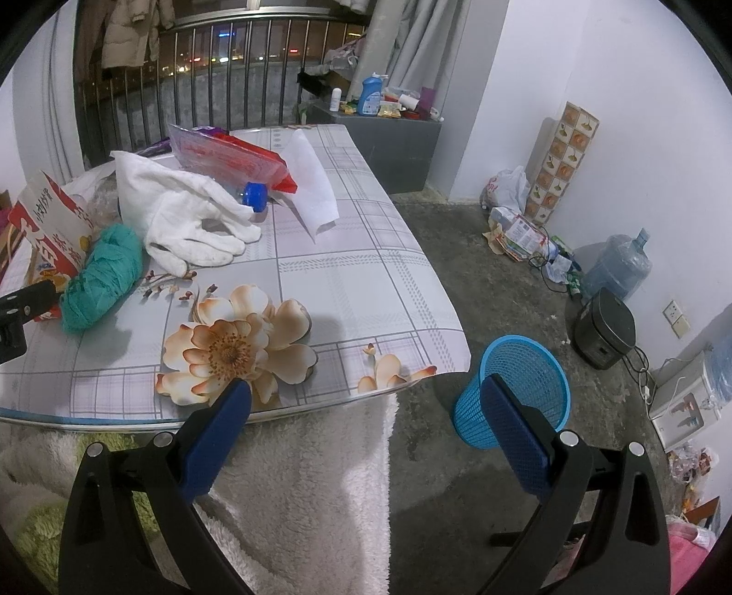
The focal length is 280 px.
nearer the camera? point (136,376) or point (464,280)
point (136,376)

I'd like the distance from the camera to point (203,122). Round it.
around 173 centimeters

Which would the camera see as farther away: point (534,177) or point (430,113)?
point (534,177)

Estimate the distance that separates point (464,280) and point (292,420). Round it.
around 95 centimeters

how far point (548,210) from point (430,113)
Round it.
around 83 centimeters

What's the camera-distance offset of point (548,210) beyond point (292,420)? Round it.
around 111 centimeters

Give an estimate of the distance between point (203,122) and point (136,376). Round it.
around 249 centimeters

